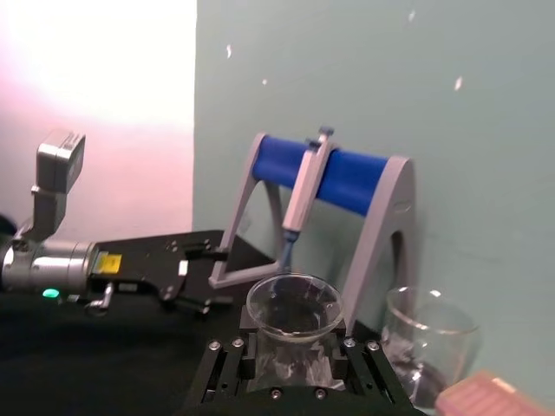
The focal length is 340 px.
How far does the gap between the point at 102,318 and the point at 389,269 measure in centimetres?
41.8

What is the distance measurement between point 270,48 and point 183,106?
0.424m

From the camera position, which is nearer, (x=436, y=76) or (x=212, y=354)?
(x=212, y=354)

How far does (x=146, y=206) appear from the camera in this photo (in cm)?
105.3

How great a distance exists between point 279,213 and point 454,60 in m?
0.367

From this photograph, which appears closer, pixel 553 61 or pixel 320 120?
pixel 553 61

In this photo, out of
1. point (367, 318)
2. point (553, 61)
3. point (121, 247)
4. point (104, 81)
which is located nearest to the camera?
point (553, 61)

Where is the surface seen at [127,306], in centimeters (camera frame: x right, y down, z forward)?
(-22.6, 15.0, 51.7)

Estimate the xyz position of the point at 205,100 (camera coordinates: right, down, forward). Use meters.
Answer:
(-0.196, -0.304, 0.965)

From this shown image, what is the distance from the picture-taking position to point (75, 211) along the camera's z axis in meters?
0.962

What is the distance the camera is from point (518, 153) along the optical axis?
0.343 meters

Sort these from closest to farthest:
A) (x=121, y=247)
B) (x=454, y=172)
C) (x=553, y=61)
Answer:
(x=553, y=61) → (x=454, y=172) → (x=121, y=247)

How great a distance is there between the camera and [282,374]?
0.493 ft

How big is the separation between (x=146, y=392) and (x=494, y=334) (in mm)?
390

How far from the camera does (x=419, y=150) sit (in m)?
0.436

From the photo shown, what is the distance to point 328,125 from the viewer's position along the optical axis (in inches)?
22.47

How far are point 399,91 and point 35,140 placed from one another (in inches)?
34.94

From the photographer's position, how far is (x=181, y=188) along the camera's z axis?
3.577 feet

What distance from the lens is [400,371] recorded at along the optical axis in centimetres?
35.8

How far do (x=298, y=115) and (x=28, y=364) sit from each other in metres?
0.539

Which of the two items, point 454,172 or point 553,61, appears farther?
point 454,172

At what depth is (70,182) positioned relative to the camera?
28.8 centimetres

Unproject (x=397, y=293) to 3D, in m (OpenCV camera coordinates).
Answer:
(0.146, 0.102, 0.407)
